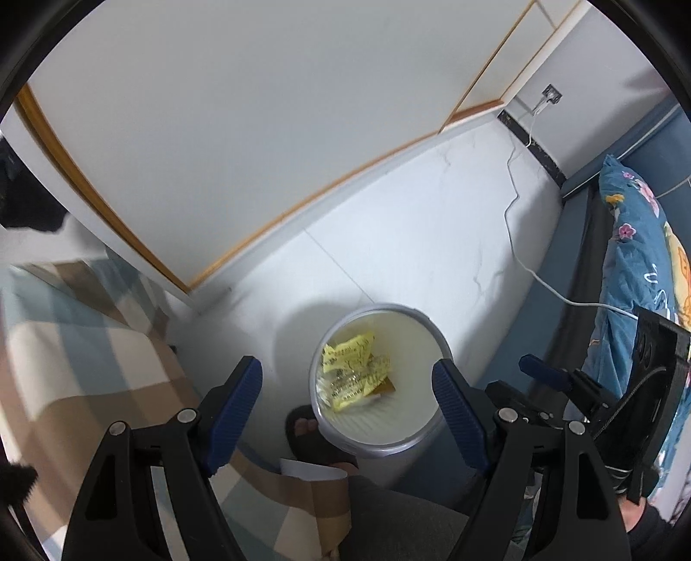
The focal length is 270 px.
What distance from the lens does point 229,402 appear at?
81 mm

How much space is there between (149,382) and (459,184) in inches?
35.64

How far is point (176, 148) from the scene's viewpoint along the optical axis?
18.1 centimetres

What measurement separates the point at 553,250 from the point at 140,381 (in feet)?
3.27

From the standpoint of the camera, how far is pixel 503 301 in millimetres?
658

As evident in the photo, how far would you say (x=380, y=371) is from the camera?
0.47 meters

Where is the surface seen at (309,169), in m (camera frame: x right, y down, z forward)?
(-0.059, -0.207, 0.402)

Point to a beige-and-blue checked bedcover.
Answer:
(65, 328)

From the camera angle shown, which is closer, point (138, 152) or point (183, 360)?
point (138, 152)

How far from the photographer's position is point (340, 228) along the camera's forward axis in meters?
0.62

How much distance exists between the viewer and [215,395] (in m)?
0.08

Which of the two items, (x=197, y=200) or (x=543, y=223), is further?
(x=543, y=223)

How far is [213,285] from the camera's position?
1.477 feet

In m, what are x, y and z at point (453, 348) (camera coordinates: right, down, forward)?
(0.260, 0.129, 0.595)

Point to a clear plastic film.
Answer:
(351, 374)

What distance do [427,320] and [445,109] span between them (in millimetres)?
580

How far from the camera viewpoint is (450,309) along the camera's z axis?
622mm

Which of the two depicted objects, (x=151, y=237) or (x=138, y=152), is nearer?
(x=138, y=152)

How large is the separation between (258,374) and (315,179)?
418 millimetres
